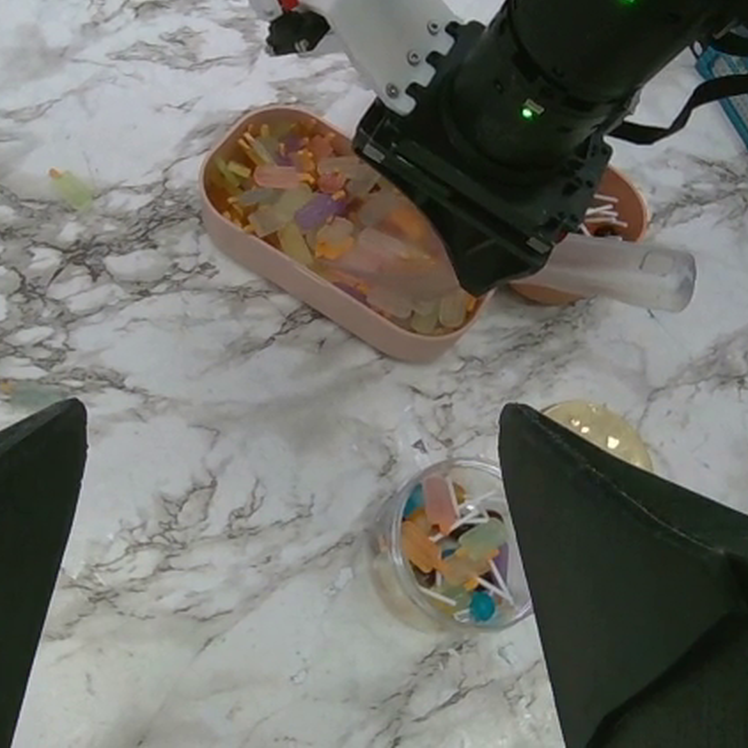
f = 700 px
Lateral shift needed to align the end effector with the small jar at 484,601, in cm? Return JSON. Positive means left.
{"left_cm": -9.2}
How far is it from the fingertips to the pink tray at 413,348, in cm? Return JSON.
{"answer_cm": 26.4}
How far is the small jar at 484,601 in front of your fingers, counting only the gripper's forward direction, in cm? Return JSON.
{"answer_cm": 4.3}
